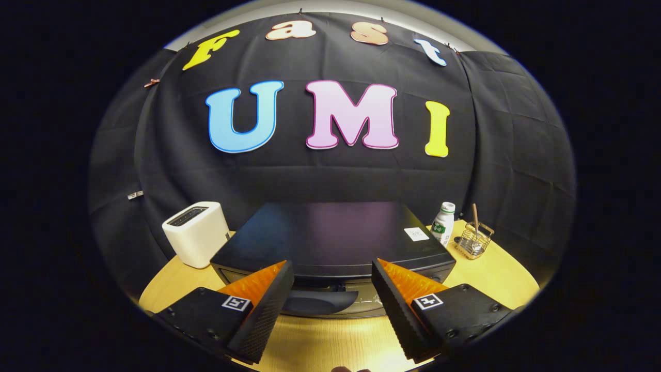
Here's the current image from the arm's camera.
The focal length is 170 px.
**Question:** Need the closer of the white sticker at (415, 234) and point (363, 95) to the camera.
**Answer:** the white sticker at (415, 234)

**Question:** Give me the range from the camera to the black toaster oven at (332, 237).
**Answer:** 9.4 in

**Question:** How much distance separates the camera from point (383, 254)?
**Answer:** 7.7 in

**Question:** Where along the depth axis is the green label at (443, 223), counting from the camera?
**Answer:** 13.9 in

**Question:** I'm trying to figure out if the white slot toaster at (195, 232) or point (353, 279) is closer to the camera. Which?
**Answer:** point (353, 279)

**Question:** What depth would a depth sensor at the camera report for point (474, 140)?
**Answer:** 27.3 in

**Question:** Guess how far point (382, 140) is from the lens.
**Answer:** 24.5 in

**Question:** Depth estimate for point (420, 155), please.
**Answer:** 26.3 in

